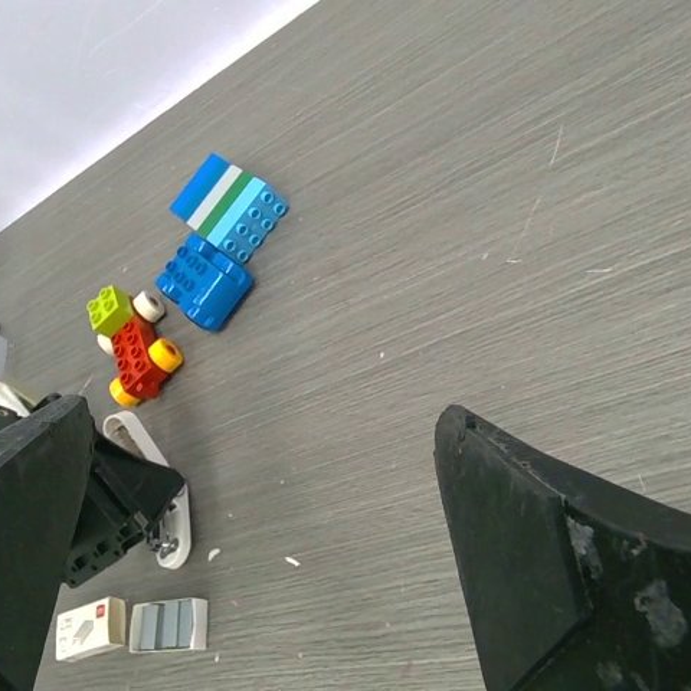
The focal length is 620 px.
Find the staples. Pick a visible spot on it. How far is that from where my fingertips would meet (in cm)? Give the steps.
Where the fingertips would meet: pixel (260, 418), depth: about 14.9 cm
Staples: pixel (167, 625), depth: about 39.3 cm
Forward = object depth - fingertip depth = 39.3 - 14.9 = 24.4 cm
Right of the fingertips: about -6.4 cm
Down from the fingertips: about 15.9 cm
Total distance = sqrt(forward^2 + right^2 + down^2) = sqrt(24.4^2 + (-6.4)^2 + 15.9^2) = 29.8 cm
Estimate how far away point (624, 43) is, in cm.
37.9
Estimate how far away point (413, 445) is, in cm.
35.6
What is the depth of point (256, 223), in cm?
49.9
